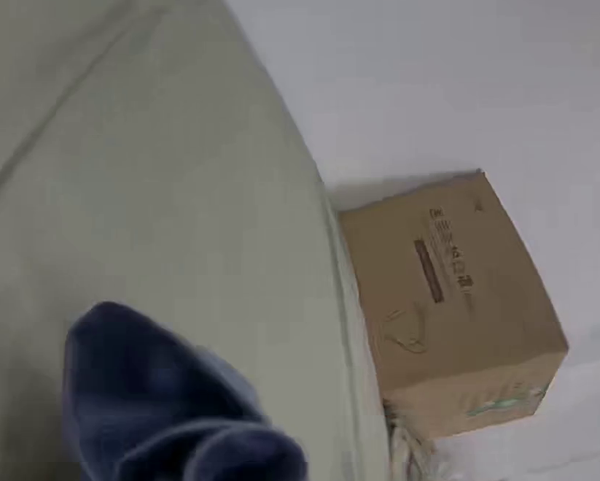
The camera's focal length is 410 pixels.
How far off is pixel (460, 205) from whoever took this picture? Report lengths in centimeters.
I'd estimate 121.8cm.

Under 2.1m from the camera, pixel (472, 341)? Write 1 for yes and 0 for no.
1

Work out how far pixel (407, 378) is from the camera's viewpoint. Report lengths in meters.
Roughly 0.934m.

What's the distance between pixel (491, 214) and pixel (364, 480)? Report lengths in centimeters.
Close to 91.3cm.

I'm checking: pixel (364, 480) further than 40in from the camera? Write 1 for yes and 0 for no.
0

